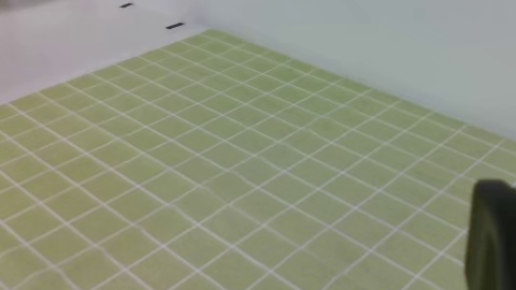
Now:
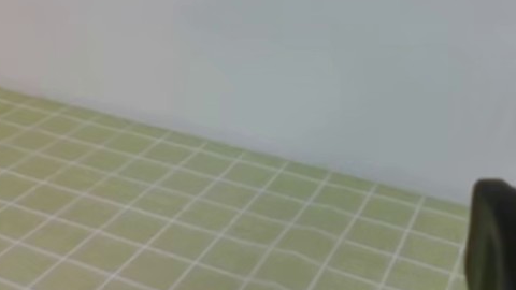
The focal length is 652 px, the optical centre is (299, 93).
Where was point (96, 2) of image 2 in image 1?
[413, 0]
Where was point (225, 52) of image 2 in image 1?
out of view
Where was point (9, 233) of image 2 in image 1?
[346, 199]
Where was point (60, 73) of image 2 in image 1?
[368, 59]
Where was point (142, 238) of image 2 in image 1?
[459, 223]
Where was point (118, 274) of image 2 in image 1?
[445, 252]
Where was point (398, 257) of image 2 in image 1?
out of view
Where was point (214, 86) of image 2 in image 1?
out of view
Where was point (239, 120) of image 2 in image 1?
out of view
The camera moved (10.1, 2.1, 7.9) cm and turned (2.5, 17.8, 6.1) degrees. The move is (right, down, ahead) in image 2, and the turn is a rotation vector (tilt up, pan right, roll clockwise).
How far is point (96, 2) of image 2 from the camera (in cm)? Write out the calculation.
Match in image 1: (413, 0)
Lens distortion: small
Corrected for the turn = (413, 0) rotated by (-2.5, -17.8, -6.1) degrees = (200, 29)
Shift in x = 200 − 96 = 104 px
Pixels from centre = 200 − 299 = -99 px
Depth = (focal length × move right − pixels from centre × move ahead) / shift = (652 × 10.1 − (-99) × 7.9) / 104 = (6585.2 − (-782.1)) / 104 = 7367.3 / 104 = 70.8 cm
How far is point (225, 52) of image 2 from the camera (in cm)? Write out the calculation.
Match in image 1: out of view, so can't triangulate
Depth ≈ 67.6 cm
